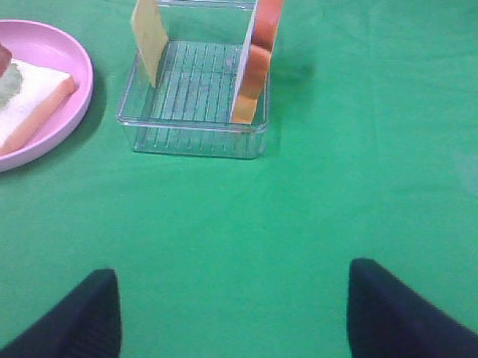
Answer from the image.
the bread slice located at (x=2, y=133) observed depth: 44.9 cm
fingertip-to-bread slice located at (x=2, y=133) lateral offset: left by 19.3 cm
